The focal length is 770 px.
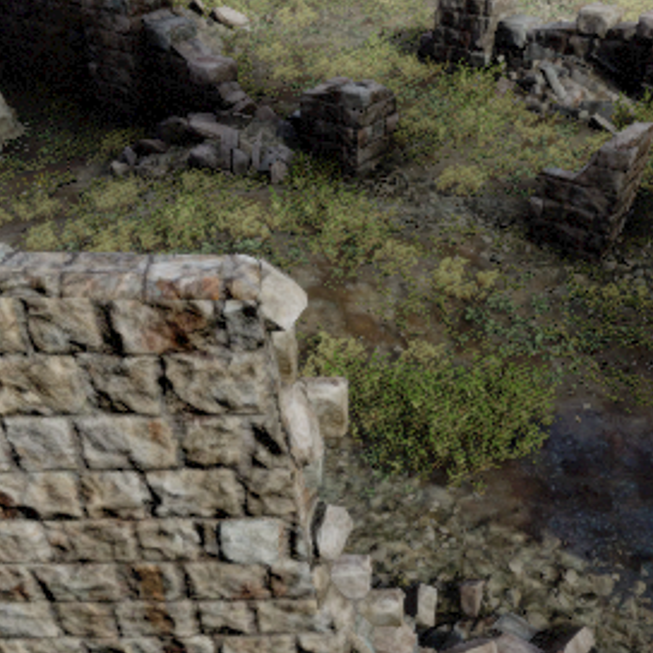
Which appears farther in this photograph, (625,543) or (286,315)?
(625,543)

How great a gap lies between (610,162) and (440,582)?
7.10m

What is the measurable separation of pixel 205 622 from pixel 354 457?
4573 mm

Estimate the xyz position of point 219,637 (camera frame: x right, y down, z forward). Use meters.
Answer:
(-0.80, 2.34, 5.44)

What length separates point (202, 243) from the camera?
11.9 meters

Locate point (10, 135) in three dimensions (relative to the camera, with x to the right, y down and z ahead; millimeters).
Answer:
(-6763, -3906, 17375)

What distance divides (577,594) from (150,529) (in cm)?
528

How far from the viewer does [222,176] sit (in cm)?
1443

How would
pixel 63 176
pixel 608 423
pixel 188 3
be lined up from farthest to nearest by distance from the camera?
pixel 188 3, pixel 63 176, pixel 608 423

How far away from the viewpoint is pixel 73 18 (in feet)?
57.5

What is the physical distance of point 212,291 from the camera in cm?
399

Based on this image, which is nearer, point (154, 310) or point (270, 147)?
point (154, 310)

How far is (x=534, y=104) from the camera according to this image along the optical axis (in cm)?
1654

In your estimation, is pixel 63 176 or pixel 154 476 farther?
pixel 63 176

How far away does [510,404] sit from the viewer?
32.8 feet

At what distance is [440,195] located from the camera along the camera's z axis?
14322mm

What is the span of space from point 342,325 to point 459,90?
26.7ft

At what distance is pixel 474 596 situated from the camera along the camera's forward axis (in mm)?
7828

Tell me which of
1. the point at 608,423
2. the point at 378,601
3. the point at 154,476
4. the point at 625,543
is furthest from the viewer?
the point at 608,423

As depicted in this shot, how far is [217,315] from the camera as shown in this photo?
403 centimetres

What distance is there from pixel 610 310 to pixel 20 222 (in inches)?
403

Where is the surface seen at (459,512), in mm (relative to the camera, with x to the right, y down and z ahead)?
(1600, 2269, 8989)

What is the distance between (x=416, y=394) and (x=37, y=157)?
36.1ft
